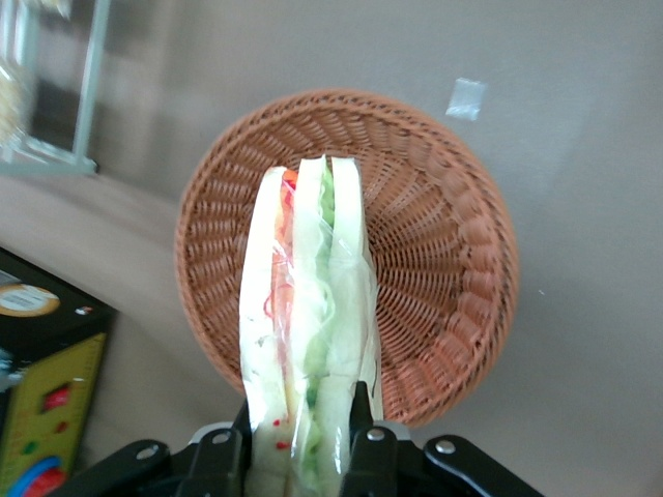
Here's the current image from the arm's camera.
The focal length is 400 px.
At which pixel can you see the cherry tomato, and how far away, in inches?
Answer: I can't answer that: there isn't a cherry tomato in the photo.
So how far away from us is the sandwich in this picture? Tell me briefly.
Answer: The sandwich is at a depth of 5.2 inches.
